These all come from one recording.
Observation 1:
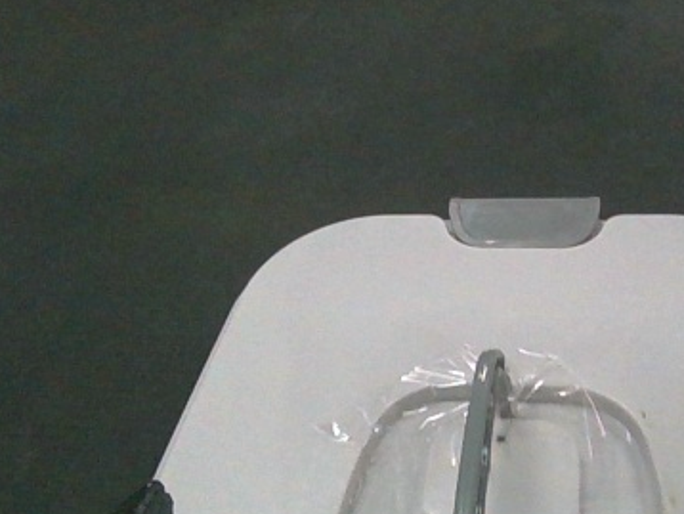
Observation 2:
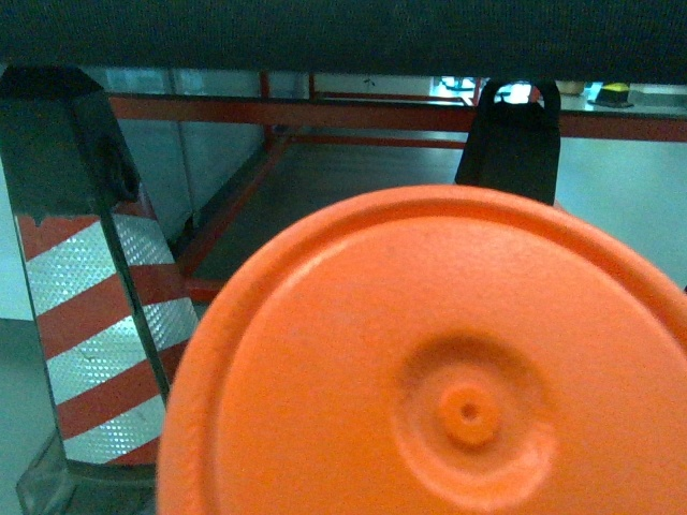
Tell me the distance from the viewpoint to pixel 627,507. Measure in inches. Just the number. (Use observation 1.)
8.5

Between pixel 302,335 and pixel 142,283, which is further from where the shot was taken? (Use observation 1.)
pixel 142,283

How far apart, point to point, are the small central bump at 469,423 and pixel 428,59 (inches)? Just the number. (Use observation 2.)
6.2

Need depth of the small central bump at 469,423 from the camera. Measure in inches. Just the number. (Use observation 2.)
2.6

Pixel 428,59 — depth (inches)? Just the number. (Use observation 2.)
7.0

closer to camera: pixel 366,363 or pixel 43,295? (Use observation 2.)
pixel 366,363

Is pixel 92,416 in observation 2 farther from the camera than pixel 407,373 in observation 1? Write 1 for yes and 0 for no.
1

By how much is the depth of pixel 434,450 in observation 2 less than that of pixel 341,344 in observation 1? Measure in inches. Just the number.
7.3

